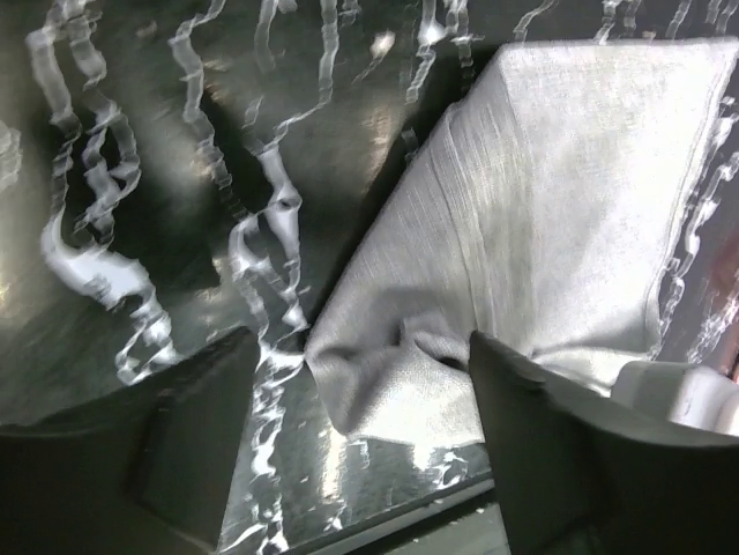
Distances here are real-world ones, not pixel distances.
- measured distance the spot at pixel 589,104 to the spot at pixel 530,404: 0.180 m
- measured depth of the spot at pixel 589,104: 0.219 m
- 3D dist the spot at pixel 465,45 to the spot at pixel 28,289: 0.174 m
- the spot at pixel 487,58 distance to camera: 0.182 m
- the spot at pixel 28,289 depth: 0.135 m
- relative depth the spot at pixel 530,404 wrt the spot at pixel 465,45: -0.076 m
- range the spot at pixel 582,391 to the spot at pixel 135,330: 0.141 m
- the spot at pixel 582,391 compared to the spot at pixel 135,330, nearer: The spot at pixel 582,391
